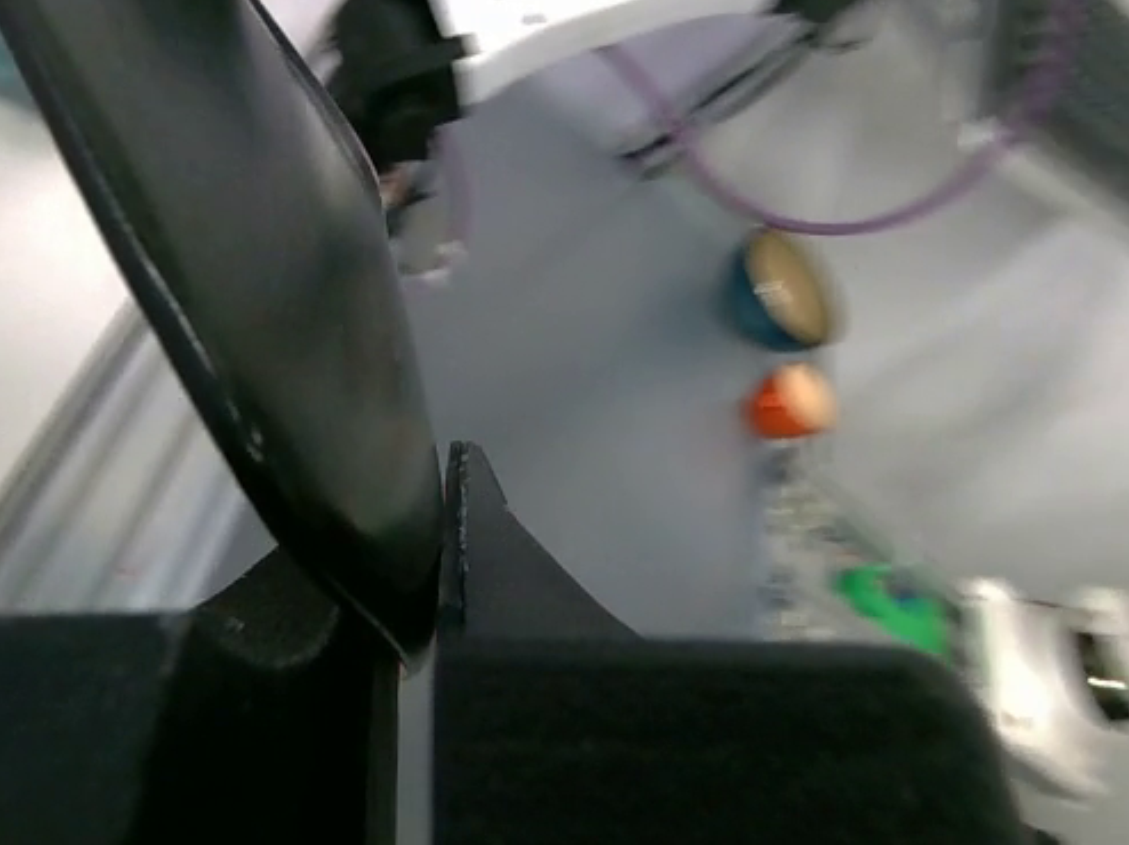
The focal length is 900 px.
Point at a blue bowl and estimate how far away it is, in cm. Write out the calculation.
Pixel: (778, 298)
Opposite edges: (736, 252), (819, 346)
Size in pixels = √((819 - 736)² + (346 - 252)²) = 125 px
True size ≈ 11.1 cm
Depth = focal length · true size / size in pixels = 900 · 11.1 / 125 = 79.9 cm
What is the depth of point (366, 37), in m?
0.499
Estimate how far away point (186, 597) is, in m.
0.438
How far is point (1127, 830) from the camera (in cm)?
93.7
